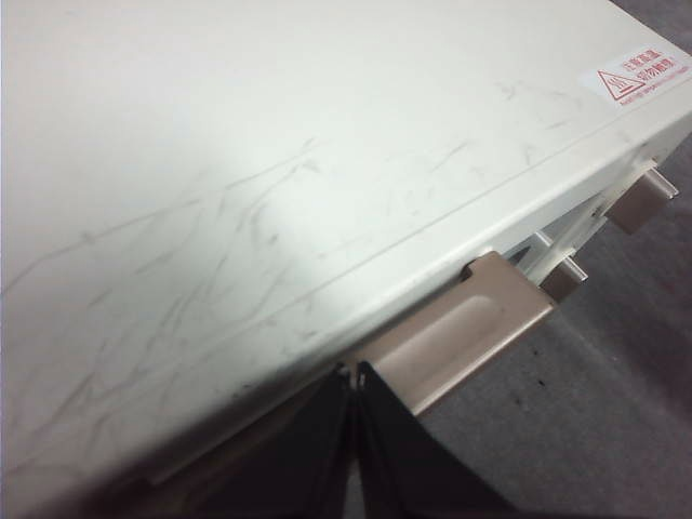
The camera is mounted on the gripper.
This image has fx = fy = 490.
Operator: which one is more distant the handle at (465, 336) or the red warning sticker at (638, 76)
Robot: the red warning sticker
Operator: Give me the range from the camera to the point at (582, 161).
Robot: 17.3 cm
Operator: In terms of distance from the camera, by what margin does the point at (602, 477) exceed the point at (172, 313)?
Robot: 19.6 cm
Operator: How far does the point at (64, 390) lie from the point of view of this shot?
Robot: 10.8 cm
